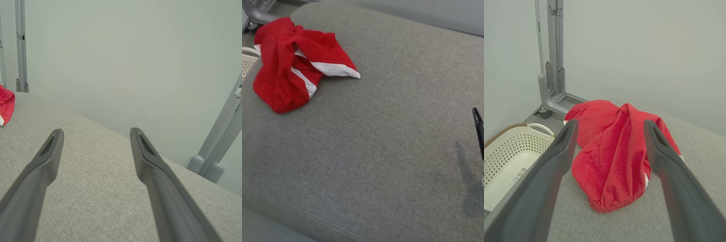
Question: For this image, is the spot at pixel <77, 146> less than 20 centimetres away from the camera?
(A) Yes (B) No
Answer: (B) No

Question: What depth does the camera see the spot at pixel <12, 139> at?
(A) 27.3 centimetres (B) 19.0 centimetres
Answer: (A) 27.3 centimetres

Question: Which is the far one, the spot at pixel <175, 221> or the spot at pixel <97, 25>?
(A) the spot at pixel <175, 221> (B) the spot at pixel <97, 25>
Answer: (B) the spot at pixel <97, 25>

